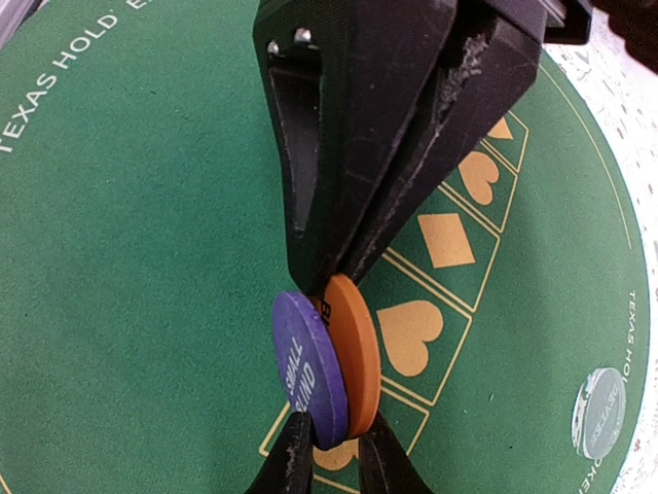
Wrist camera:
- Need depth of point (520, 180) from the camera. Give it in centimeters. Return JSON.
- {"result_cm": 17.8}
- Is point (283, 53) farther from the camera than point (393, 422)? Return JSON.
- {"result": false}
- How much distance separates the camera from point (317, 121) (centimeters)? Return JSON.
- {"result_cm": 9.3}
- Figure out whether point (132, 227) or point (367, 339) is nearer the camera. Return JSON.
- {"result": "point (367, 339)"}
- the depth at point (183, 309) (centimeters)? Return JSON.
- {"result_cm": 10.8}
